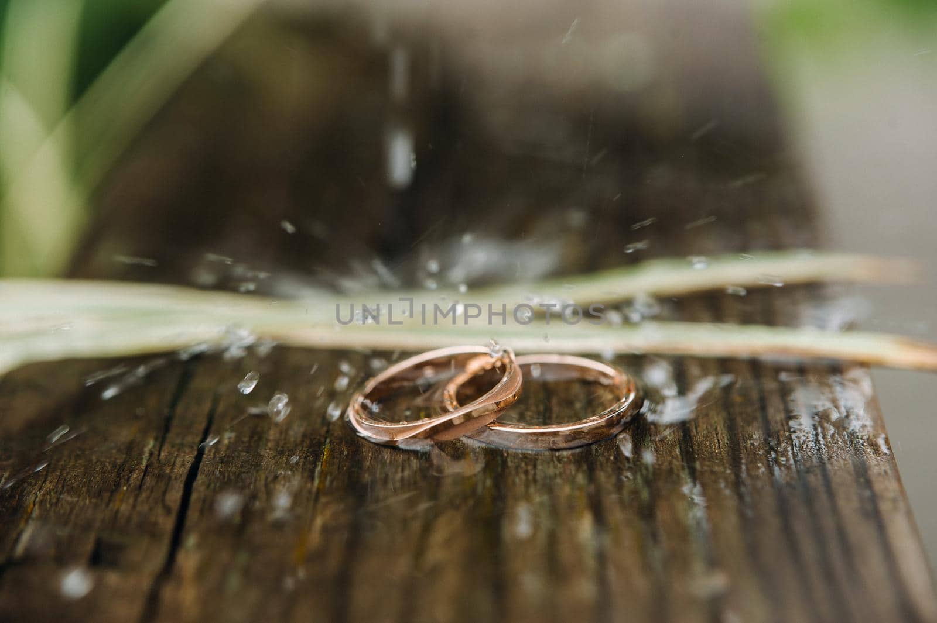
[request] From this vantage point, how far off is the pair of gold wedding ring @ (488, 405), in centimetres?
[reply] approximately 11.6 centimetres
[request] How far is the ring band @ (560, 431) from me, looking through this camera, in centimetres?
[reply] approximately 11.6 centimetres
